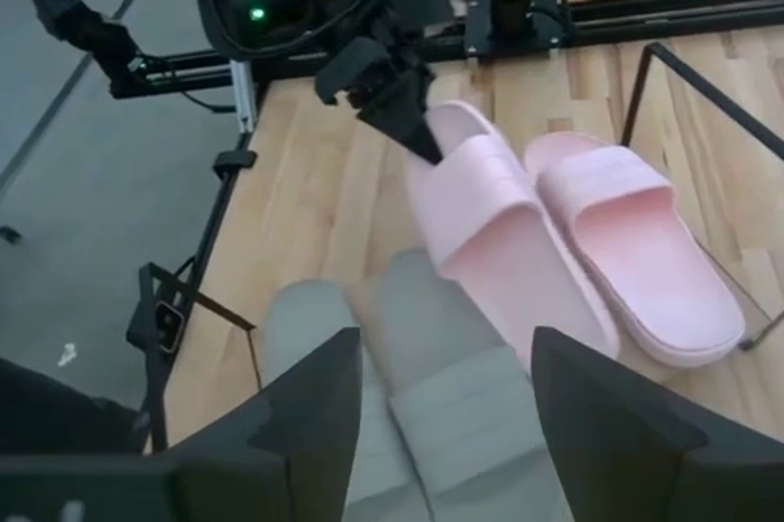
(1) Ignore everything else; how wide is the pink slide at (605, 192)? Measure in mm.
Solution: It's about 90 mm across.
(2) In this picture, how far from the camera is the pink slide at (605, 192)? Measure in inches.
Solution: It's 17 in away.
